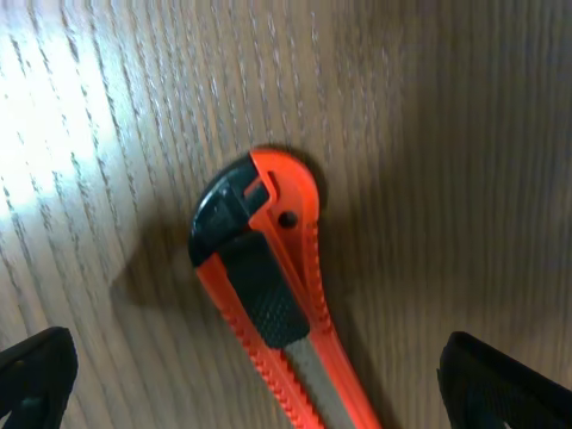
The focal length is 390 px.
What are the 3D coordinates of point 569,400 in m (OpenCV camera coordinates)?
(0.046, 0.031, 0.067)

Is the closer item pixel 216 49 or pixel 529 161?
pixel 216 49

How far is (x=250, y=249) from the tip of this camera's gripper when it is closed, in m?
0.025

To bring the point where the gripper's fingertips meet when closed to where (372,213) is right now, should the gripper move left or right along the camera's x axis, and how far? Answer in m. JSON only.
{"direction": "right", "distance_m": 0.032}

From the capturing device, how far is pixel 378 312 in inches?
4.83

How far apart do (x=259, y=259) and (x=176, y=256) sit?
2.6cm

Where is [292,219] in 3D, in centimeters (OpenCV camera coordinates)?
(0.1, 0.1, 10.1)

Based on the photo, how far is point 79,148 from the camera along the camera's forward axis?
0.310 feet

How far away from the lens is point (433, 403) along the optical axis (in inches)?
5.45

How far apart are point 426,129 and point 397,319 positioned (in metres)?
0.059

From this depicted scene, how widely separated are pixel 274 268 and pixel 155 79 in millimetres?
56

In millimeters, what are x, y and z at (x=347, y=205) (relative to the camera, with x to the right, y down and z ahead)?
(17, -2, 109)

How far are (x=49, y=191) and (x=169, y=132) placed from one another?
36 millimetres

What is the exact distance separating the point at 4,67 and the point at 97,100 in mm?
22

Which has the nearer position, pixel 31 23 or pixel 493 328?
pixel 31 23

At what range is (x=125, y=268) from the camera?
0.351 ft

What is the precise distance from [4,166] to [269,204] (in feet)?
0.226

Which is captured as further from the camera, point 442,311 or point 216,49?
point 442,311

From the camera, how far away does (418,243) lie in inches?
4.58

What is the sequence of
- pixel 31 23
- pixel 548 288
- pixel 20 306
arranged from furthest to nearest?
pixel 548 288 → pixel 20 306 → pixel 31 23

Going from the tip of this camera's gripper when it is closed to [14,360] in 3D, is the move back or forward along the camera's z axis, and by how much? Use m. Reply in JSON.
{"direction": "back", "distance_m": 0.023}

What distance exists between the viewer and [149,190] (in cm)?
10.0

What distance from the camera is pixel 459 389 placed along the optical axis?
92mm

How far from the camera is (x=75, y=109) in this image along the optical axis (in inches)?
3.60

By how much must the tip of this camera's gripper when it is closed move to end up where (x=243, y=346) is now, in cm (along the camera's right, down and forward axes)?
(-0.4, 0.4, 1.6)

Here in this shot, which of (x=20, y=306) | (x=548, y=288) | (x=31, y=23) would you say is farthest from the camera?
(x=548, y=288)

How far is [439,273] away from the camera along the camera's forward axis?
0.396 ft
